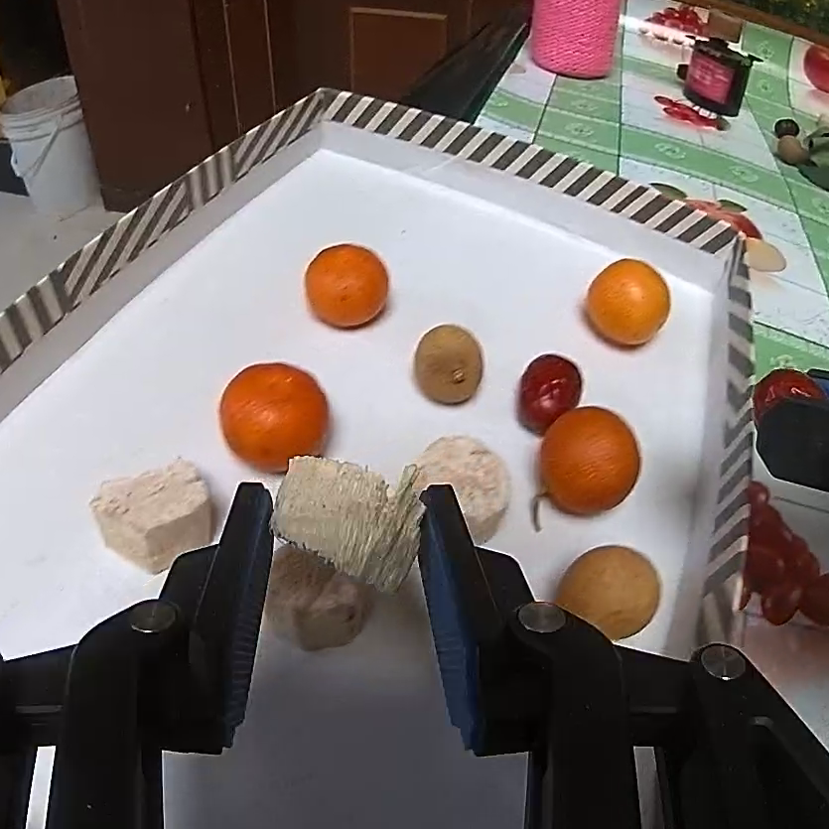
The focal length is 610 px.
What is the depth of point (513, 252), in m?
0.265
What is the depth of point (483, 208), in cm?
28.8
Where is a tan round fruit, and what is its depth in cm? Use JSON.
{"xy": [609, 590], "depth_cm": 13.5}
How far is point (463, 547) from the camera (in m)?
0.098
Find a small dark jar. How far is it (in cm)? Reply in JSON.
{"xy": [715, 73], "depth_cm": 41.6}
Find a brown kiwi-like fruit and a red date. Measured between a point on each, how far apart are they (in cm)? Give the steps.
Brown kiwi-like fruit: at (447, 363), depth ~ 19.3 cm
Red date: at (546, 391), depth ~ 18.9 cm
Gap across the image ~ 3.3 cm
Depth gap = 19.3 - 18.9 = 0.4 cm
Total distance = sqrt(gap across the image**2 + depth gap**2) = sqrt(3.3**2 + 0.4**2) = 3.3 cm
